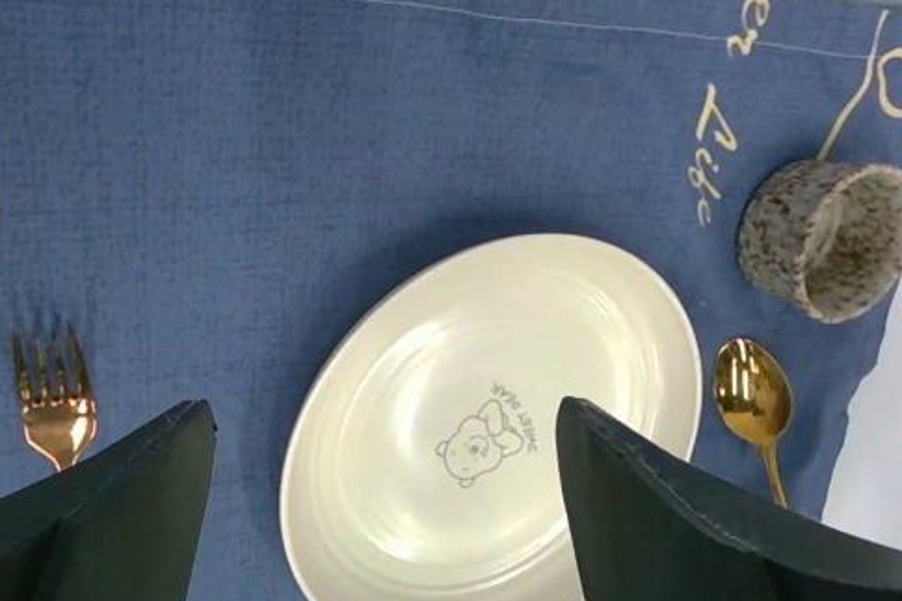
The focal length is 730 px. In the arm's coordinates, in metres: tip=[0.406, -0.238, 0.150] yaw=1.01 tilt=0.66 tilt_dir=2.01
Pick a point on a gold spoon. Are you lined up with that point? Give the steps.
Gold spoon: pixel (754, 397)
Spot straight below the gripper: (249, 274)
Offset right in the image ≈ 0.250 m
Offset up in the image ≈ -0.088 m
Image right, in the arm's axes = (cos(yaw), sin(yaw)) = (cos(1.01), sin(1.01)) = (0.532, 0.847)
Image up, in the arm's axes = (-sin(yaw), cos(yaw)) = (-0.847, 0.532)
Move = offset right × image right + offset up × image up = 0.250 × (0.532, 0.847) + (-0.088) × (-0.847, 0.532) = (0.208, 0.165) m
Target = tip + move = (0.406, -0.238) + (0.208, 0.165) = (0.614, -0.073) m
Distance to move = √(0.208² + 0.165²) = 0.265 m
Lined up (within 0.02 m)? 0.265 ≥ 0.02, so no
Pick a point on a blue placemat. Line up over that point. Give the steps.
Blue placemat: pixel (246, 120)
Spot straight below the gripper: (249, 274)
Offset right in the image ≈ 0.002 m
Offset up in the image ≈ 0.053 m
Image right, in the arm's axes = (cos(yaw), sin(yaw)) = (cos(1.01), sin(1.01)) = (0.532, 0.847)
Image up, in the arm's axes = (-sin(yaw), cos(yaw)) = (-0.847, 0.532)
Move = offset right × image right + offset up × image up = 0.002 × (0.532, 0.847) + 0.053 × (-0.847, 0.532) = (-0.044, 0.030) m
Target = tip + move = (0.406, -0.238) + (-0.044, 0.030) = (0.362, -0.208) m
Distance to move = √((-0.044)² + 0.030²) = 0.053 m
Lined up before the move (within 0.02 m)? 0.053 ≥ 0.02, so no
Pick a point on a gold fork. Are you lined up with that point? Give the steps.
Gold fork: pixel (60, 417)
Spot straight below the gripper: (249, 274)
Offset right in the image ≈ -0.069 m
Offset up in the image ≈ -0.046 m
Image right, in the arm's axes = (cos(yaw), sin(yaw)) = (cos(1.01), sin(1.01)) = (0.532, 0.847)
Image up, in the arm's axes = (-sin(yaw), cos(yaw)) = (-0.847, 0.532)
Move = offset right × image right + offset up × image up = -0.069 × (0.532, 0.847) + (-0.046) × (-0.847, 0.532) = (0.002, -0.083) m
Target = tip + move = (0.406, -0.238) + (0.002, -0.083) = (0.408, -0.321) m
Distance to move = √(0.002² + (-0.083)²) = 0.083 m
Lined up (within 0.02 m)? 0.083 ≥ 0.02, so no
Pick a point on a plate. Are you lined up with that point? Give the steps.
Plate: pixel (428, 536)
Spot straight below the gripper: (249, 274)
Offset right in the image ≈ 0.075 m
Offset up in the image ≈ -0.133 m
Image right, in the arm's axes = (cos(yaw), sin(yaw)) = (cos(1.01), sin(1.01)) = (0.532, 0.847)
Image up, in the arm's axes = (-sin(yaw), cos(yaw)) = (-0.847, 0.532)
Move = offset right × image right + offset up × image up = 0.075 × (0.532, 0.847) + (-0.133) × (-0.847, 0.532) = (0.153, -0.007) m
Target = tip + move = (0.406, -0.238) + (0.153, -0.007) = (0.559, -0.245) m
Distance to move = √(0.153² + (-0.007)²) = 0.153 m
Lined up (within 0.02 m)? 0.153 ≥ 0.02, so no
